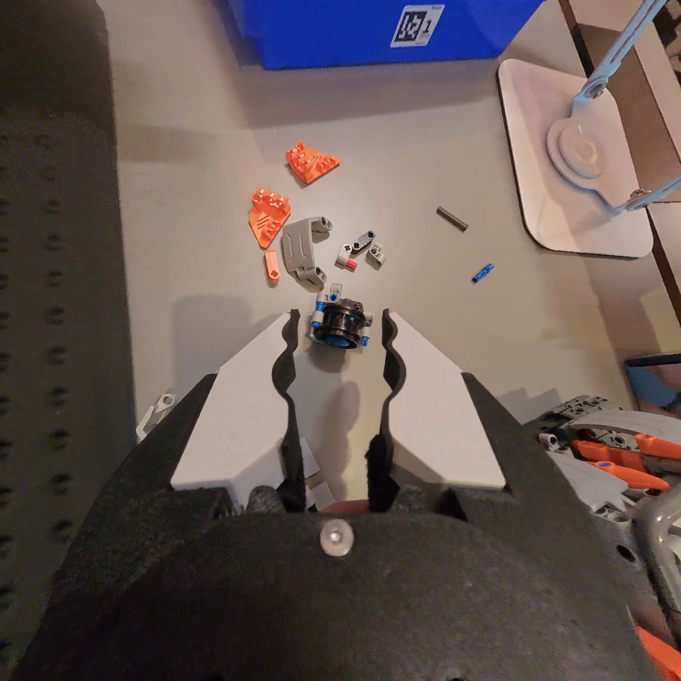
The grey curved panel at (300, 247) has a depth from the camera of 200mm.
For the spot at pixel (592, 663) versus the black axle at (452, 219), the deeper object is the black axle at (452, 219).
Straight-line distance, the grey curved panel at (300, 247) to the black axle at (452, 219): 144mm.
The range from the camera to the spot at pixel (529, 5) is 262mm.
